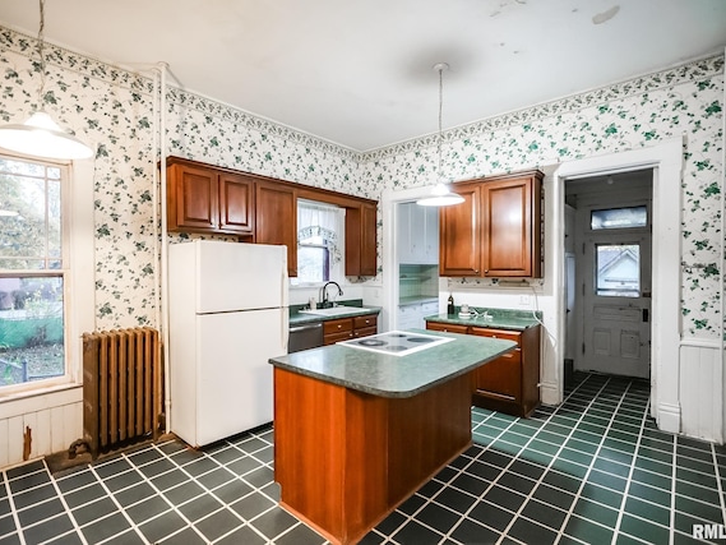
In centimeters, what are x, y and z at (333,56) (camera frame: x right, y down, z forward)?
(-23, -167, 285)

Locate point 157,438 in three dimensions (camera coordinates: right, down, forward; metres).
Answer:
(-1.70, 1.37, 2.97)

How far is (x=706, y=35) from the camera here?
2757mm

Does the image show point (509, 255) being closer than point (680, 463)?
No

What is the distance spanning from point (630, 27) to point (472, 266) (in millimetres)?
2271

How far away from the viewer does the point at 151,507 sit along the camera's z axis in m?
2.11

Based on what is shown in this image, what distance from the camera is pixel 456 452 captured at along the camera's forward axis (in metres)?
2.79

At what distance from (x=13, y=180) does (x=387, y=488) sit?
10.7 feet

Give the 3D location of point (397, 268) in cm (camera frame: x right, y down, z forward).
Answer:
(46, -5, 500)

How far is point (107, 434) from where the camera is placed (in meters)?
2.69

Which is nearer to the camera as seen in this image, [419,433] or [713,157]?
[419,433]

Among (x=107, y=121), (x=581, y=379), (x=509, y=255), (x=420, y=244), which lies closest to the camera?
(x=107, y=121)

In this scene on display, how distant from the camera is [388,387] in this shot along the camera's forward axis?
5.42ft

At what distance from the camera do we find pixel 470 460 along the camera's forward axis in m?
2.74

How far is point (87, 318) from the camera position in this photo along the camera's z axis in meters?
2.75

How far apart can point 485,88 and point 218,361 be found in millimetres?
3327

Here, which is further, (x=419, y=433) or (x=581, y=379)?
(x=581, y=379)

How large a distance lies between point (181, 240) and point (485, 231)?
120 inches

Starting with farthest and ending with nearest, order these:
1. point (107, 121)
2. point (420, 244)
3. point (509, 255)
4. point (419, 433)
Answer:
point (420, 244) → point (509, 255) → point (107, 121) → point (419, 433)

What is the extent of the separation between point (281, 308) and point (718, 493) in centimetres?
325

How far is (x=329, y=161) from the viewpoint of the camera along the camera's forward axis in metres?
4.89

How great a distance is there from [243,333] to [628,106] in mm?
3931

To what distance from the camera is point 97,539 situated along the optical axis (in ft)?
6.04
